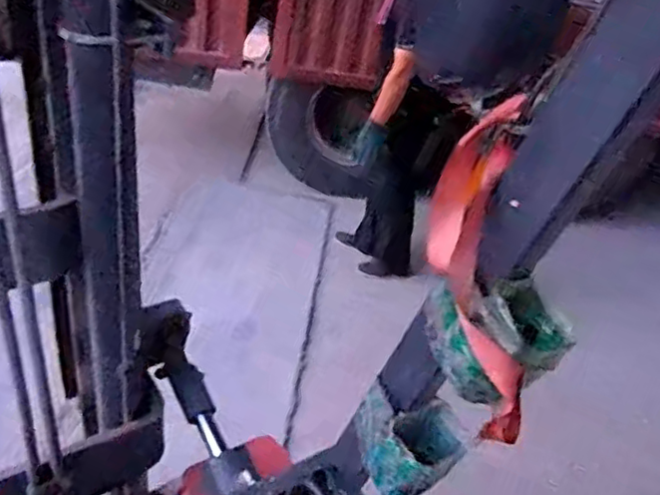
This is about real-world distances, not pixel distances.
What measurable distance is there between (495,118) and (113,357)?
2.591 ft

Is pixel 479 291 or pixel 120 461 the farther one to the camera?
pixel 120 461

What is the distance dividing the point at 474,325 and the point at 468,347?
0.91 inches

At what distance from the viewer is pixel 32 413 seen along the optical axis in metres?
0.952

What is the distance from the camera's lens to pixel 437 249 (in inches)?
23.09

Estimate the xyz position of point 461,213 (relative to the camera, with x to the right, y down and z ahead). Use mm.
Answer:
(117, -31, 573)

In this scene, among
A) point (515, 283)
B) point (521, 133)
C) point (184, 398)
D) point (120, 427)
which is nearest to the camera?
point (521, 133)

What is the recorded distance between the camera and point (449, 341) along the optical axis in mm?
600

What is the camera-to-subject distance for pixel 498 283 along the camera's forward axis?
0.580m

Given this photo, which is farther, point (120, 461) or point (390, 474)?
point (120, 461)

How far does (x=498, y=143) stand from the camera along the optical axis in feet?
1.770

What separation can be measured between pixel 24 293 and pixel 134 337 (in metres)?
0.229

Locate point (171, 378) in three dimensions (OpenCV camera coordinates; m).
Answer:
(-0.311, 0.258, 1.263)

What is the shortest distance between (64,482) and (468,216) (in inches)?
33.85

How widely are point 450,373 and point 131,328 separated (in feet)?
2.117

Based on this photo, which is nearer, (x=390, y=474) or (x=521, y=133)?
(x=521, y=133)

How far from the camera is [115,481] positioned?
1160 mm

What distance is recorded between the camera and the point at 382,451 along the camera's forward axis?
2.508ft

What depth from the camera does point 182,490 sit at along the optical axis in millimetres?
1446

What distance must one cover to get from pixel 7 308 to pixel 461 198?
647mm

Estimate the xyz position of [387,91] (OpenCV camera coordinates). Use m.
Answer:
(0.260, -0.707, 2.902)

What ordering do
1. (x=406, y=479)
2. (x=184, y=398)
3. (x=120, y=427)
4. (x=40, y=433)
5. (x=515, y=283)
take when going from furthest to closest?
1. (x=184, y=398)
2. (x=120, y=427)
3. (x=40, y=433)
4. (x=406, y=479)
5. (x=515, y=283)

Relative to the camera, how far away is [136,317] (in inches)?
42.10
